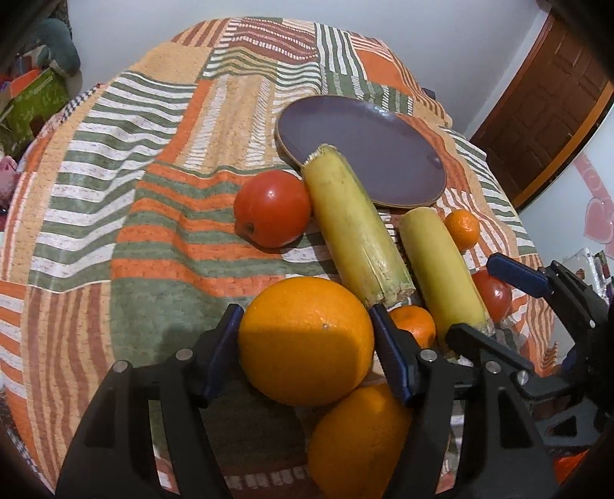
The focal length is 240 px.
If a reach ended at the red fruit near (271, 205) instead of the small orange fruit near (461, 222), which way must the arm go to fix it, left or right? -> right
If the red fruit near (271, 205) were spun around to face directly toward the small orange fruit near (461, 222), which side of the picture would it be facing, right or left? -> right
